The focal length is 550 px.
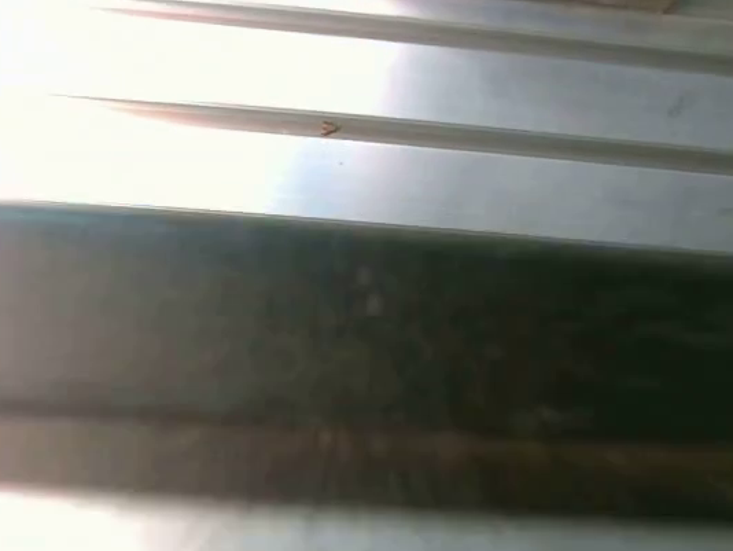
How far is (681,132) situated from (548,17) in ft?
0.221

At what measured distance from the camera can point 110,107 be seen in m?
0.201

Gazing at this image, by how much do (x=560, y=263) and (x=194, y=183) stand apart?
14.1cm

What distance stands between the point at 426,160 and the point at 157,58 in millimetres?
106

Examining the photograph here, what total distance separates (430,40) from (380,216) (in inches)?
2.74

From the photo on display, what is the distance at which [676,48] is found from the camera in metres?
0.212

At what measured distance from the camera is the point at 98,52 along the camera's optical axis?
8.03 inches

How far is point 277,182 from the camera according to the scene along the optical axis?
7.83 inches

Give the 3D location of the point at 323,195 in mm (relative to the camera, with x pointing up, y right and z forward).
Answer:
(29, -16, 199)

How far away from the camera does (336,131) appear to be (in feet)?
0.667

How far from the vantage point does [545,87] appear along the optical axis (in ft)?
0.683

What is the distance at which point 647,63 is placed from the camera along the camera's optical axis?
21.1 cm

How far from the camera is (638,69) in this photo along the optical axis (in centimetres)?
21.0

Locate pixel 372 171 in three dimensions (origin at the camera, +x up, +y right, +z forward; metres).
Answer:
(0.038, 0.002, 0.201)
